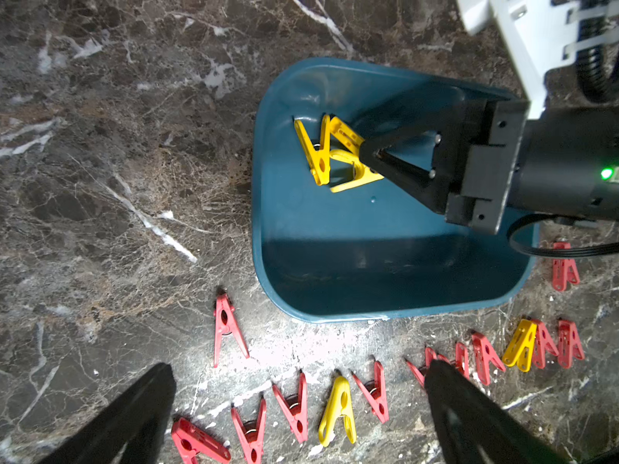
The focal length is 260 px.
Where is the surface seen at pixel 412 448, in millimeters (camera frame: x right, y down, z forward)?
(112, 222, 297)

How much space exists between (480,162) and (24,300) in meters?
0.310

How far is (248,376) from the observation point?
0.770 ft

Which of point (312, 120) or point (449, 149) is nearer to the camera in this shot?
point (449, 149)

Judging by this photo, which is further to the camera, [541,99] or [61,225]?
[61,225]

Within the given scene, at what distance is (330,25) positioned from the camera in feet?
0.765

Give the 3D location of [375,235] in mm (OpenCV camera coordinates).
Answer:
(63, 3, 258)

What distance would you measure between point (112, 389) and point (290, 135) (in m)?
0.242

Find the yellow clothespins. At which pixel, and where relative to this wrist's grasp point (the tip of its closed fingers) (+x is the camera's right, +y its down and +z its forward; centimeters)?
(352, 179), offset (4.4, -9.4, 14.8)

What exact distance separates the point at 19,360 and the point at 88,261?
0.264 feet

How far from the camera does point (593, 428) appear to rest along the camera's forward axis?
0.391 metres

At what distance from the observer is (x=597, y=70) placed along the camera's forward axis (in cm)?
14.3

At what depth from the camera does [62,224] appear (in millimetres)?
183

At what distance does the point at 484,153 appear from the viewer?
139 mm

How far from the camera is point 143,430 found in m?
0.079

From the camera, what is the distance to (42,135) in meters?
0.175

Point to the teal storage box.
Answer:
(354, 256)

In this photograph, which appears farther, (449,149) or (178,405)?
(178,405)

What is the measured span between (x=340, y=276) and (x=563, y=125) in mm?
174
